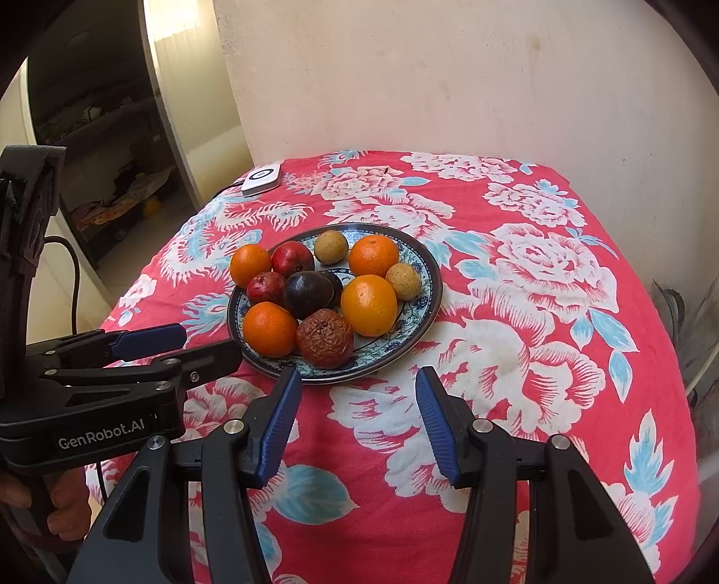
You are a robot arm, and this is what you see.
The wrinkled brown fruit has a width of 2.9 centimetres.
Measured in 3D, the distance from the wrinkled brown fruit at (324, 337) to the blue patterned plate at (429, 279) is 8.4 centimetres.
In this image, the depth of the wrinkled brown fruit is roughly 13.5 centimetres.
